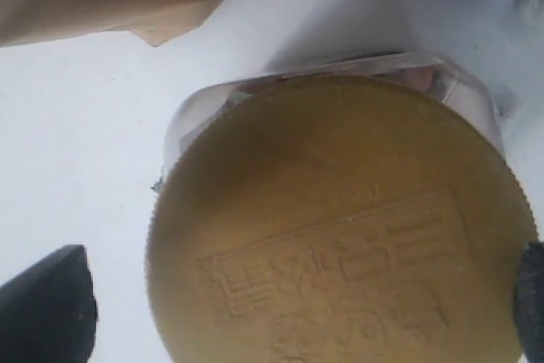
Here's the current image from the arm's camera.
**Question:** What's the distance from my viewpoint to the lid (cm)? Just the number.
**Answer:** 11.7

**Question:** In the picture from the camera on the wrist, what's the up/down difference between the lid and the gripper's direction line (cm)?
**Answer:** up 0.8

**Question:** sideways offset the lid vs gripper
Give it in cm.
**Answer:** right 0.6

